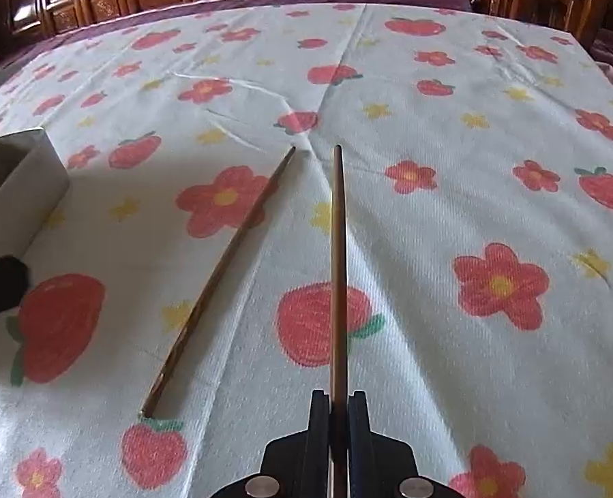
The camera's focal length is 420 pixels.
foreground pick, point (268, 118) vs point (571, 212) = point (571, 212)
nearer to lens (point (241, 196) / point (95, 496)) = point (95, 496)
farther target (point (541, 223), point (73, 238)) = point (73, 238)
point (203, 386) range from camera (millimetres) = 188
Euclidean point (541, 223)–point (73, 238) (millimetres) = 320
